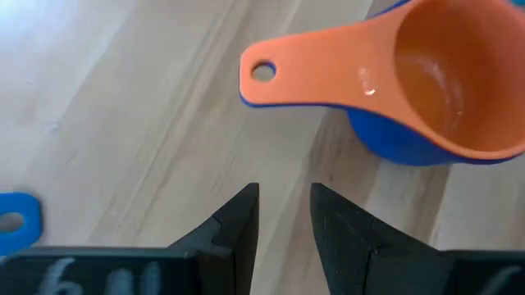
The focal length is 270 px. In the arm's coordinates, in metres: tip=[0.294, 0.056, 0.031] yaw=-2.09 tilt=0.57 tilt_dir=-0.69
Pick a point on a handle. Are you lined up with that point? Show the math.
Handle: at (19, 203)
Spot straight below the gripper: (274, 199)
Gap right in the image ≈ -0.129 m
Gap up in the image ≈ -0.002 m
Image right, in the arm's axes = (cos(yaw), sin(yaw)) = (cos(-2.09), sin(-2.09)) = (-0.496, -0.868)
Image up, in the arm's axes = (-sin(yaw), cos(yaw)) = (0.868, -0.496)
Move = gap right · image right + gap up · image up = -0.129 · (-0.496, -0.868) + (-0.002) · (0.868, -0.496) = (0.062, 0.113) m
Goal = tip + move = (0.294, 0.056) + (0.062, 0.113) = (0.356, 0.169) m
Distance to move = √(0.062² + 0.113²) = 0.129 m
Lined up (within 0.02 m)? 0.129 ≥ 0.02, so no
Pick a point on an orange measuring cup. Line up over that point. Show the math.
Orange measuring cup: at (420, 66)
Spot straight below the gripper: (274, 199)
Gap right in the image ≈ 0.084 m
Gap up in the image ≈ 0.076 m
Image right, in the arm's axes = (cos(yaw), sin(yaw)) = (cos(-2.09), sin(-2.09)) = (-0.496, -0.868)
Image up, in the arm's axes = (-sin(yaw), cos(yaw)) = (0.868, -0.496)
Move = gap right · image right + gap up · image up = 0.084 · (-0.496, -0.868) + 0.076 · (0.868, -0.496) = (0.024, -0.111) m
Goal = tip + move = (0.294, 0.056) + (0.024, -0.111) = (0.318, -0.055) m
Distance to move = √(0.024² + (-0.111)²) = 0.114 m
Lined up before the move (within 0.02 m)? 0.114 ≥ 0.02, so no
